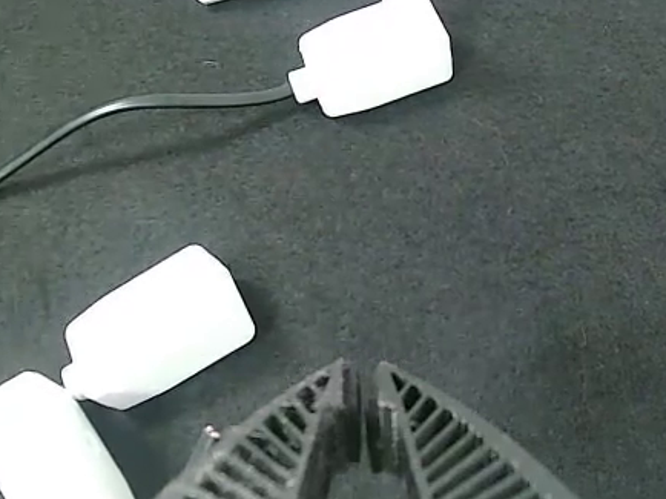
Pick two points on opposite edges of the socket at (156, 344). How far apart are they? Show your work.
Physical size ≈ 3.3 cm
Edge pixels: (121, 286), (179, 382)
Size in the image = sqrt((179 - 121)^2 + (382 - 286)^2) = 112 px
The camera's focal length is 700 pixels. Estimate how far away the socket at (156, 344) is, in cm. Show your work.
Depth = focal length * physical size / size in the image = 700 * 3.3 / 112 = 20.6 cm
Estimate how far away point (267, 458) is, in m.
0.104
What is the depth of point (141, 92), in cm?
26.5
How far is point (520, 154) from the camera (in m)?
0.232
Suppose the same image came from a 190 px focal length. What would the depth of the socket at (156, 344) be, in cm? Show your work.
Depth = focal length * physical size / size in the image = 190 * 3.3 / 112 = 5.6 cm
